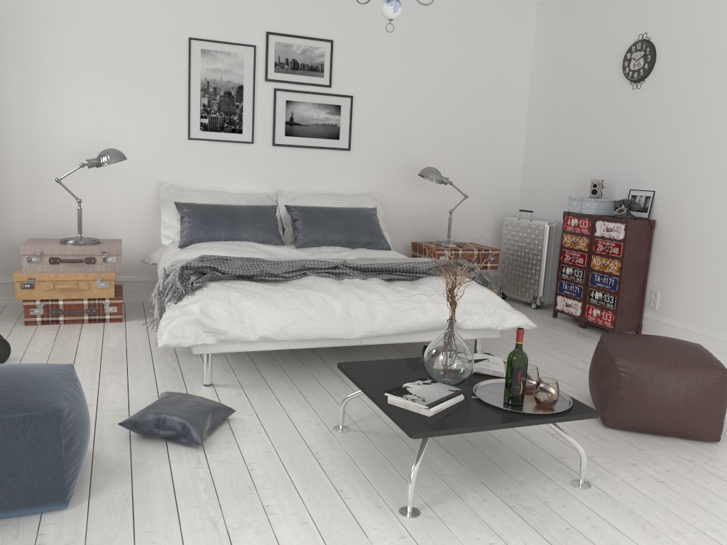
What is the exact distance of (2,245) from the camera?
4876 millimetres

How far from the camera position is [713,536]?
219cm

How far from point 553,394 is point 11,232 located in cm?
431

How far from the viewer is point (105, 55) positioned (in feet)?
16.1

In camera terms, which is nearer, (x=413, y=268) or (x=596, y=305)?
(x=413, y=268)

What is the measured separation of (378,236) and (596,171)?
1.98 meters

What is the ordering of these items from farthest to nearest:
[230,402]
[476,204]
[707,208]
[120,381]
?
[476,204] → [707,208] → [120,381] → [230,402]

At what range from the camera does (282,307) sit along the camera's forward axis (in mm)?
3358

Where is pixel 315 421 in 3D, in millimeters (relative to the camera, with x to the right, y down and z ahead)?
(-228, 712, 2998)

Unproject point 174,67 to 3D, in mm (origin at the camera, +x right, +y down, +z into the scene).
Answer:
(-1532, -1664, 5099)

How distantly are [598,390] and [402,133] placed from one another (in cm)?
343

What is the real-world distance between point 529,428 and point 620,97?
3.31 meters

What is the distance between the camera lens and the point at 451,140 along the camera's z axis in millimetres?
6097

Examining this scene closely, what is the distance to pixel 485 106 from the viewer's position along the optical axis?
243 inches

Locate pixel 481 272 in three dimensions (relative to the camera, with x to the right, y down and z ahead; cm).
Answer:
(78, 0, 418)

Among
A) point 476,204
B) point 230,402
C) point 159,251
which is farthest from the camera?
point 476,204

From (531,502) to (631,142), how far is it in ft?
11.9

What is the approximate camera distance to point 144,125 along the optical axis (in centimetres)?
509

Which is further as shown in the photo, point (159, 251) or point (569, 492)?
point (159, 251)

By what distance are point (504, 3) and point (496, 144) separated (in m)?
1.33

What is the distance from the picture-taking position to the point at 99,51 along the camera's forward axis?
4.89m

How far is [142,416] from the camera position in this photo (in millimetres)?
2690

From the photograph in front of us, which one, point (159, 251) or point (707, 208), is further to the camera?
point (159, 251)
